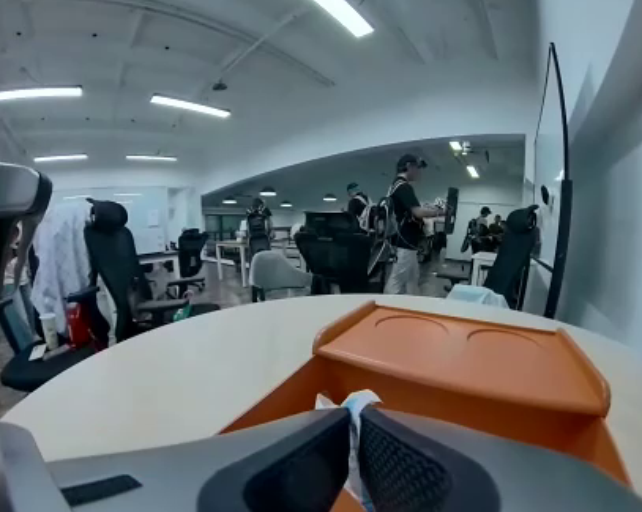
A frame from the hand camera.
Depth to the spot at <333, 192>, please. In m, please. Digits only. 4.874
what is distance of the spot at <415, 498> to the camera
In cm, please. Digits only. 5.1
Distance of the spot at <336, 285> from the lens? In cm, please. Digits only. 160.9
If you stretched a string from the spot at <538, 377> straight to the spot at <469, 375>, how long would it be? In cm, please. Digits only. 6.1
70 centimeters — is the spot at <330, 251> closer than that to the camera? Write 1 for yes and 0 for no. 0
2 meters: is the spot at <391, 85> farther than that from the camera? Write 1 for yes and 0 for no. 1
